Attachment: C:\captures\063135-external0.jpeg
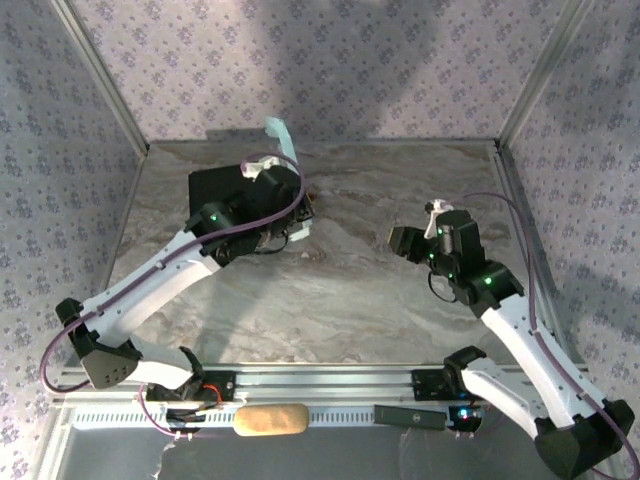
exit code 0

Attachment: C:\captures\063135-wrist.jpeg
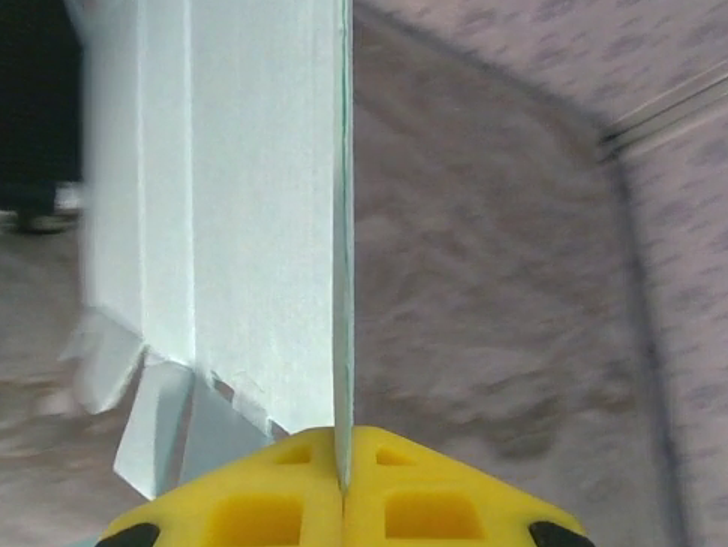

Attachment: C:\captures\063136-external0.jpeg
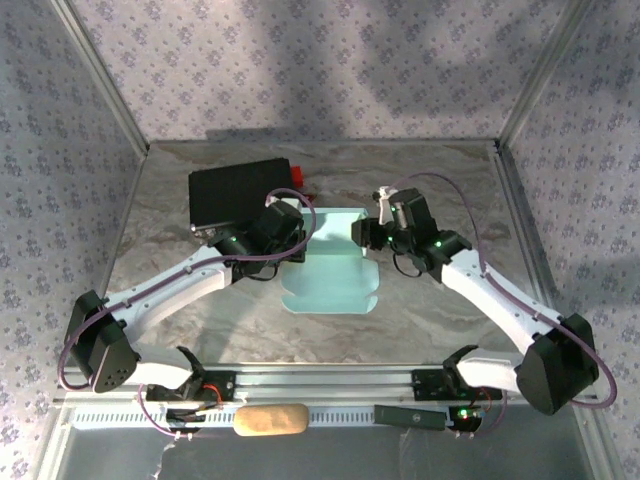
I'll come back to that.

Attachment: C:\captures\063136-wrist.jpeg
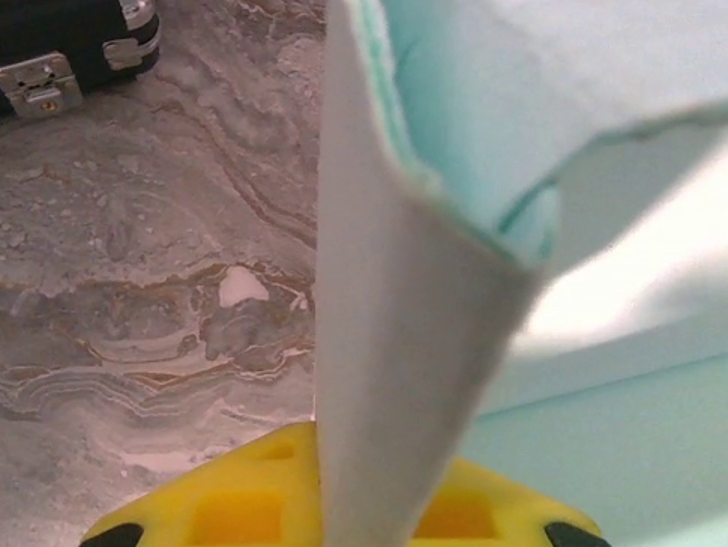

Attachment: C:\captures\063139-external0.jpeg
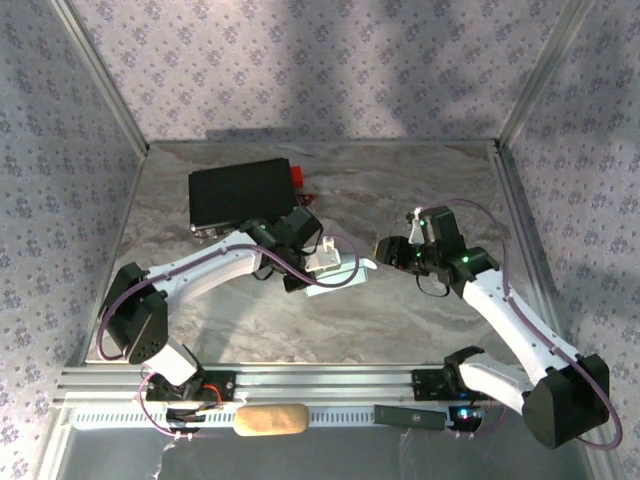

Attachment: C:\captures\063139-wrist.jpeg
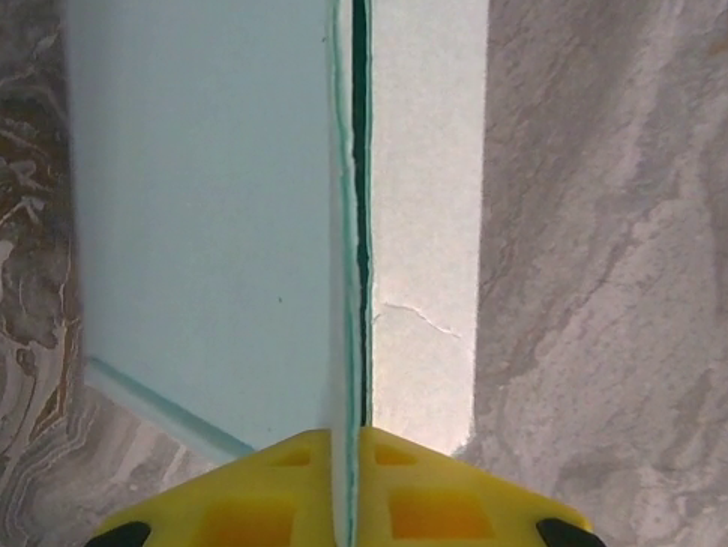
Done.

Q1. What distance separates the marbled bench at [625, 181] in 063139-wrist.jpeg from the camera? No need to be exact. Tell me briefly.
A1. Approximately 19cm.

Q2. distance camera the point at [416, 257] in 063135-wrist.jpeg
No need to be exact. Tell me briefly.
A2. Somewhere near 55cm.

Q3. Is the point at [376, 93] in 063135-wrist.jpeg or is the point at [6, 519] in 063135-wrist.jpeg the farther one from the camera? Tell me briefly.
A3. Probably the point at [376, 93] in 063135-wrist.jpeg.

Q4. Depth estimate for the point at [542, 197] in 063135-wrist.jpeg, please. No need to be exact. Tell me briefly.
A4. Roughly 68cm from the viewpoint.

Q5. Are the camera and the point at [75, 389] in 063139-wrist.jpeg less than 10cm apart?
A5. No

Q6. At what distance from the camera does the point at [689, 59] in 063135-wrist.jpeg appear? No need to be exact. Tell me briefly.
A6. Estimated at 71cm.

